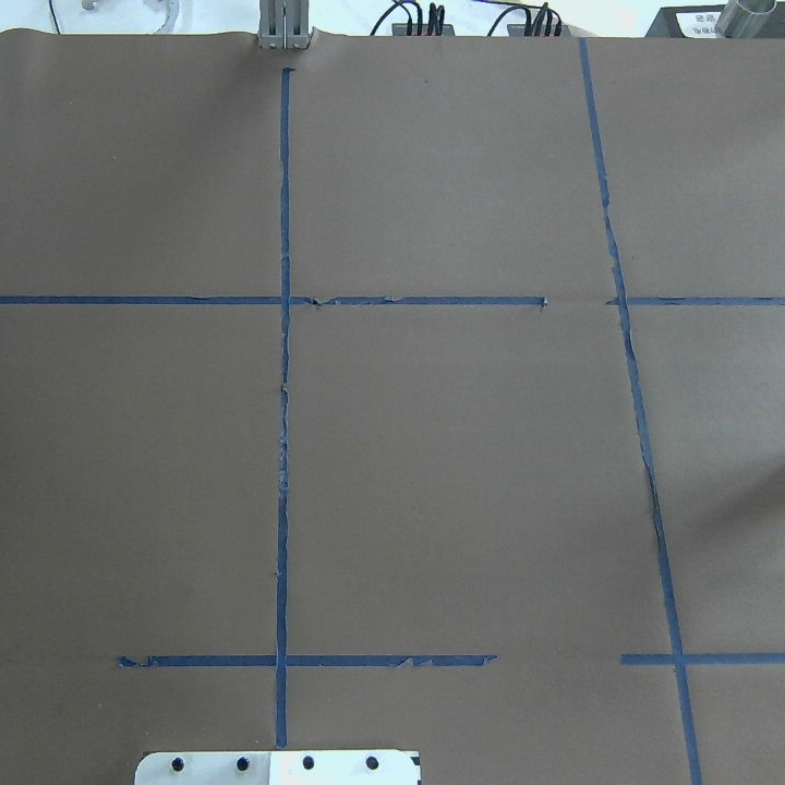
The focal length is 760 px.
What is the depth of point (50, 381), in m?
0.858
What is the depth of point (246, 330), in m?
0.886
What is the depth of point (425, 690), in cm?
74.8
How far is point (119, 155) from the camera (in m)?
0.969
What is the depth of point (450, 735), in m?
0.733
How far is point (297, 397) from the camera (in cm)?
85.5
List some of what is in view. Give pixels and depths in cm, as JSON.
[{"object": "grey aluminium frame post", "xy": [282, 24], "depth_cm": 99.4}, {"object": "metal cup", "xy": [740, 19], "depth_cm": 107.4}]
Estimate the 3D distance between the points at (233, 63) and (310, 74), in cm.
10.3
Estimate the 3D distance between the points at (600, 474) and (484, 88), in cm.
53.2
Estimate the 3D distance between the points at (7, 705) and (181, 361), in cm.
39.2
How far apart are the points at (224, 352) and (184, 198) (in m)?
0.217
